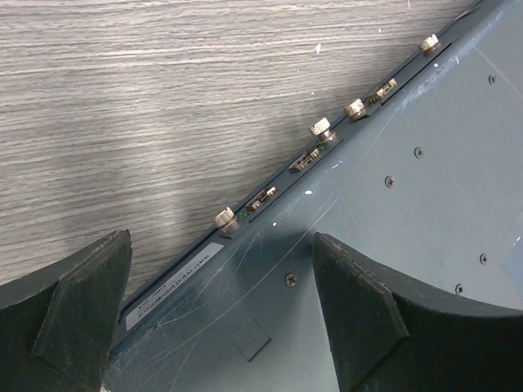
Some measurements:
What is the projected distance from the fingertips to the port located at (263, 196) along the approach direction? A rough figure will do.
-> 1 inch
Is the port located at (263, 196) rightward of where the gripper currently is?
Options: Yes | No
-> Yes
